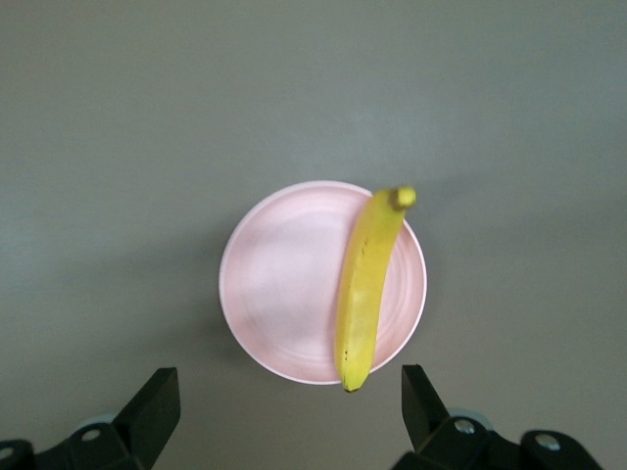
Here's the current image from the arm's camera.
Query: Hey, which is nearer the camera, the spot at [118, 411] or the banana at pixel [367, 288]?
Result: I'd say the banana at pixel [367, 288].
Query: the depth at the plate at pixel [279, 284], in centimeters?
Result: The depth is 37.9 cm.
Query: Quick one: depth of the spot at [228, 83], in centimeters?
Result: Depth: 36.7 cm.
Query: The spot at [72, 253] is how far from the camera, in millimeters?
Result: The camera is 378 mm from the spot at [72, 253].
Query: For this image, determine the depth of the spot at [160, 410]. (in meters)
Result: Approximately 0.131 m.
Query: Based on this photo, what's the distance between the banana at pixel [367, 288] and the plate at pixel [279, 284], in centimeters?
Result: Estimated: 9.1 cm.
